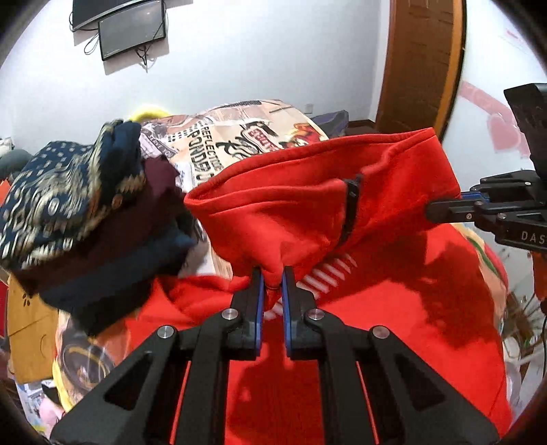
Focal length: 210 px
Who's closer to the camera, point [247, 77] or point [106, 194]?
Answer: Point [106, 194]
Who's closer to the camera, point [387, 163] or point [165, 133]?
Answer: Point [387, 163]
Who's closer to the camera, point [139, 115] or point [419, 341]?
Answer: Point [419, 341]
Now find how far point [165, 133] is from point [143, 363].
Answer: 63.9 centimetres
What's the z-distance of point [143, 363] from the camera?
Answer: 4.9 centimetres
